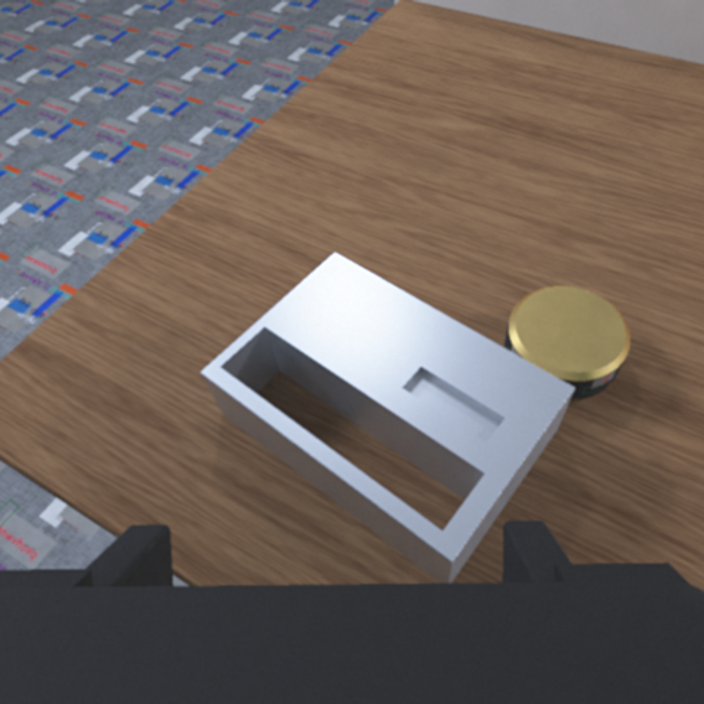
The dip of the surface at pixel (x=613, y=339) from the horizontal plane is 0 degrees.
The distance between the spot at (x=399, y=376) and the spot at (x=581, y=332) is 5 in.
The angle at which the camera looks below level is 54 degrees.
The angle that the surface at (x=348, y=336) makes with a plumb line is 90 degrees.
